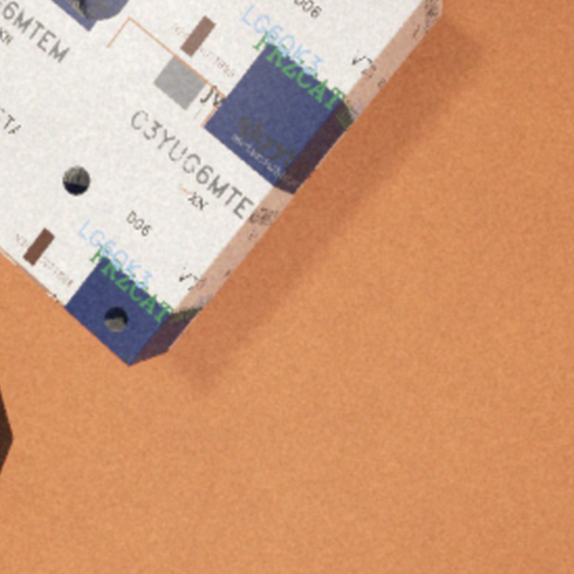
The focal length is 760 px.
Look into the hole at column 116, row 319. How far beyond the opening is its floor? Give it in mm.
19 mm.
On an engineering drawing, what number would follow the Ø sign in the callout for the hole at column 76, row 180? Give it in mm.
13 mm.
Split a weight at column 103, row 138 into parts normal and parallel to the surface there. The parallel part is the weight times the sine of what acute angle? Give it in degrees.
0 deg.
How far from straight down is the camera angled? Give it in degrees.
11 deg.
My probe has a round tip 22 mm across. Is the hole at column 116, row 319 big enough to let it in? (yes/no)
No.
